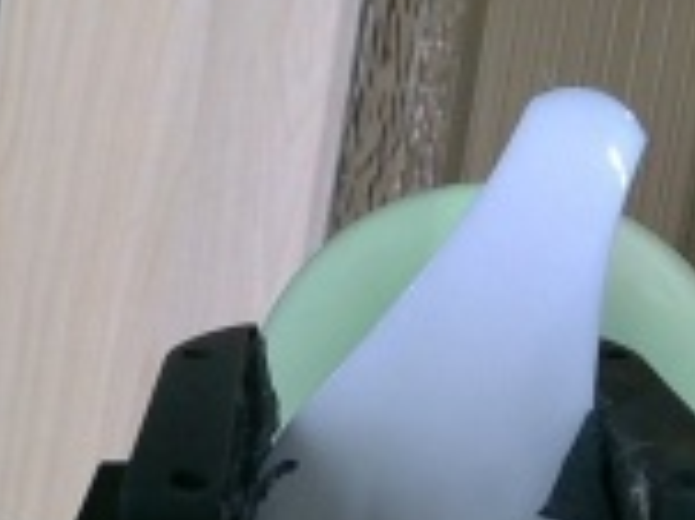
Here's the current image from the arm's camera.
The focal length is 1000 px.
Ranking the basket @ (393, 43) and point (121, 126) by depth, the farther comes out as point (121, 126).
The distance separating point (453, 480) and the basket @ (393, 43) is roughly 34 centimetres.
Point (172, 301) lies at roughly 47 centimetres from the camera.
